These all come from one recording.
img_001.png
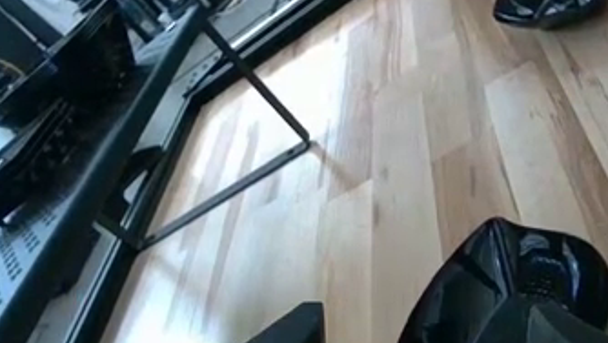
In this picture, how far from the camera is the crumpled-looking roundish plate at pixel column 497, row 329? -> about 22.8 cm
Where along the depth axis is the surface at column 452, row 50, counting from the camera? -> about 45.4 cm
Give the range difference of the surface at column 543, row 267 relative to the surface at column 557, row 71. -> about -12.1 cm
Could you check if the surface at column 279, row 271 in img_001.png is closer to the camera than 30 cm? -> no
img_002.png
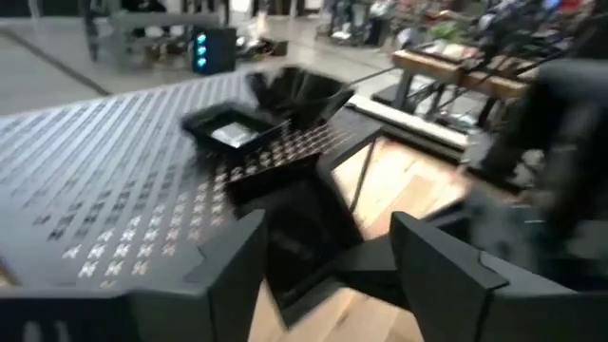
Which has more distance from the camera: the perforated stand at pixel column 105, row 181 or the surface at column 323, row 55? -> the surface at column 323, row 55
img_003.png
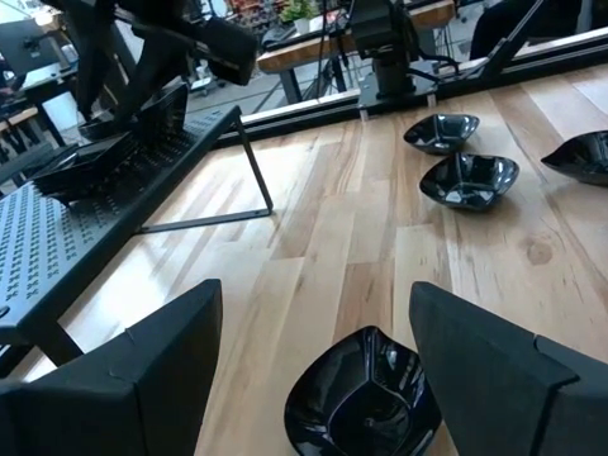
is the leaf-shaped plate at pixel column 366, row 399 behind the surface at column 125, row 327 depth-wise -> no
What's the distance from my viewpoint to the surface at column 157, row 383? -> about 6.3 cm
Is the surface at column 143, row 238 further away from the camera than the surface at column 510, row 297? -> yes
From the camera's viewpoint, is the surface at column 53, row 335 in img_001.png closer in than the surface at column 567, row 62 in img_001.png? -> no
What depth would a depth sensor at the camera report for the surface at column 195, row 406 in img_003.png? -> about 8.3 cm
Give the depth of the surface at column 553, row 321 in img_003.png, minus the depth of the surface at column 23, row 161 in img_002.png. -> 6.6 cm
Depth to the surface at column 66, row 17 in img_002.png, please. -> about 347.3 cm
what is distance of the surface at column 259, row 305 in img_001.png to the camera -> about 38.0 cm
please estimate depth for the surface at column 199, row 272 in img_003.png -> about 44.1 cm
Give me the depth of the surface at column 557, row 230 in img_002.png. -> about 12.5 cm
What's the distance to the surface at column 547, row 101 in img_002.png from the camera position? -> about 13.3 cm
